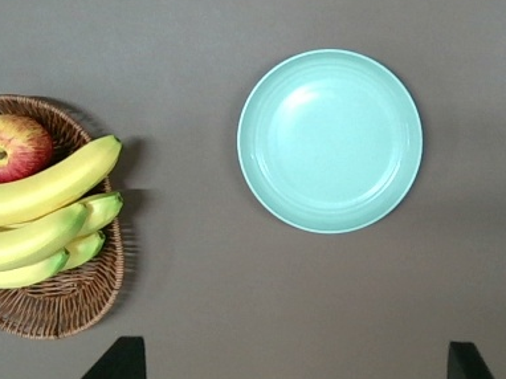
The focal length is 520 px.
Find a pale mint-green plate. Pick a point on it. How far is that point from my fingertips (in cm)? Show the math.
Where the fingertips would meet: pixel (297, 370), depth ≈ 16.4 cm
Pale mint-green plate: pixel (330, 134), depth ≈ 57.0 cm
Forward = object depth - fingertip depth = 57.0 - 16.4 = 40.6 cm
Right of the fingertips ≈ 1.1 cm
Down from the fingertips ≈ -10.9 cm
Distance = √(forward² + right² + down²) = √(40.6² + 1.1² + (-10.9)²) = 42.1 cm
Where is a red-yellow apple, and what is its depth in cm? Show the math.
Location: (9, 147)
Edges: (9, 114), (9, 180)
Size in the image = 180 - 114 = 66 px
Physical size ≈ 6.7 cm
Distance from the camera = focal length × physical size / size in the image = 520 × 6.7 / 66 = 52.8 cm
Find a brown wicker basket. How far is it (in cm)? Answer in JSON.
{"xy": [56, 309], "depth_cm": 60.6}
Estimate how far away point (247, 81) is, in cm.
56.5
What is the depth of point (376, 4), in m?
0.549
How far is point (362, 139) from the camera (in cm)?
57.0
